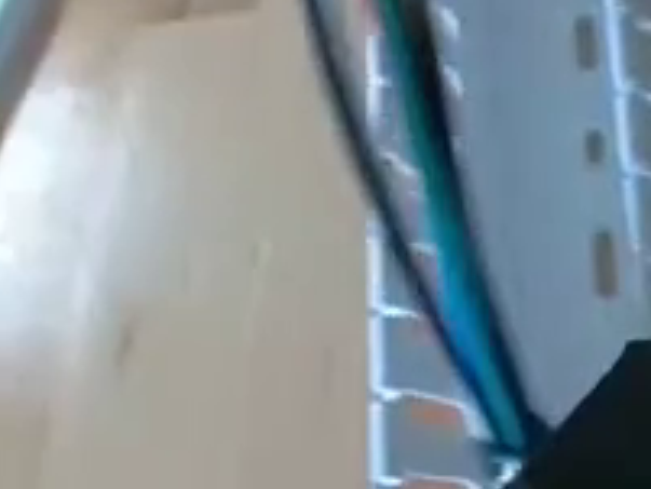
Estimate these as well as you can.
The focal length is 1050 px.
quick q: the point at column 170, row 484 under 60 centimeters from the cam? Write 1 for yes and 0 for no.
1
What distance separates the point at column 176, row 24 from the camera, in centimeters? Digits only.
30.3
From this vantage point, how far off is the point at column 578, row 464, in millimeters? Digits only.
74
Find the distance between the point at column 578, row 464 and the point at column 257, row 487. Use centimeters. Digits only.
17.3
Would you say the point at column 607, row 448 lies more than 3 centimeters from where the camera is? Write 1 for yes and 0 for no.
1
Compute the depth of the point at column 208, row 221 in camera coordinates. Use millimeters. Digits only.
273
